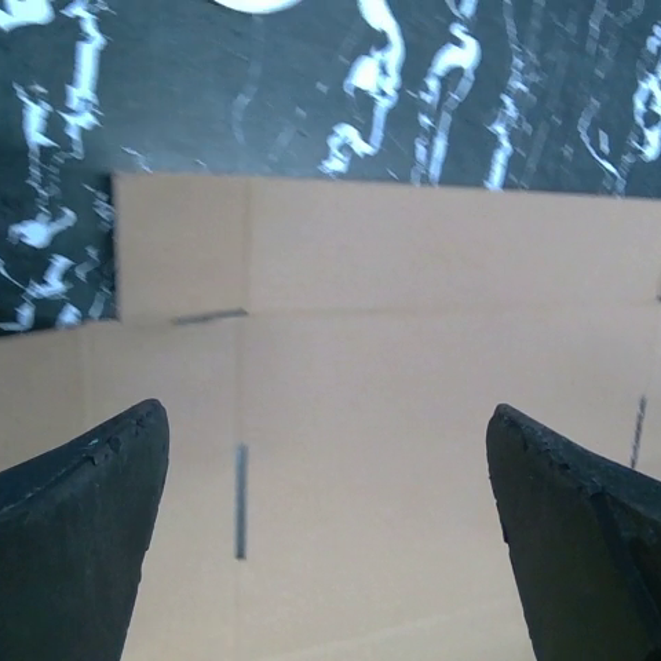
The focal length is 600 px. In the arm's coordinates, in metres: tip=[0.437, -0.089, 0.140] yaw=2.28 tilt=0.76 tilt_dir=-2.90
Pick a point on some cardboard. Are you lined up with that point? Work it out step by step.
Cardboard: at (355, 378)
Where the gripper would land if lowered straight down: (218, 323)
Error right in the picture ≈ 0.065 m
Error up in the picture ≈ -0.032 m
Picture right, in the arm's axes = (cos(yaw), sin(yaw)) = (cos(2.28), sin(2.28)) = (-0.651, 0.759)
Picture up, in the arm's axes = (-sin(yaw), cos(yaw)) = (-0.759, -0.651)
Move = error right × picture right + error up × picture up = 0.065 × (-0.651, 0.759) + (-0.032) × (-0.759, -0.651) = (-0.018, 0.070) m
Goal = tip + move = (0.437, -0.089) + (-0.018, 0.070) = (0.419, -0.019) m
Length of the move = √((-0.018)² + 0.070²) = 0.072 m
Lined up (within 0.02 m)? 0.072 ≥ 0.02, so no
